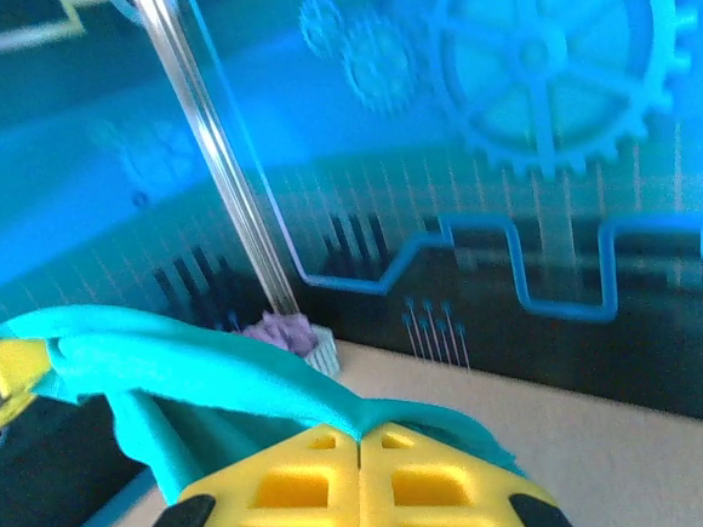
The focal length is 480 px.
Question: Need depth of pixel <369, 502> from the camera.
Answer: approx. 6.2 cm

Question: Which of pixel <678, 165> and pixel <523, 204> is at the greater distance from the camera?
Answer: pixel <523, 204>

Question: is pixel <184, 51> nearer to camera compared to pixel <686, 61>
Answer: no

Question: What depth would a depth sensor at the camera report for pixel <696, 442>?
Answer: approx. 58.4 cm

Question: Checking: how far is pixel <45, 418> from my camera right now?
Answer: approx. 74.0 cm

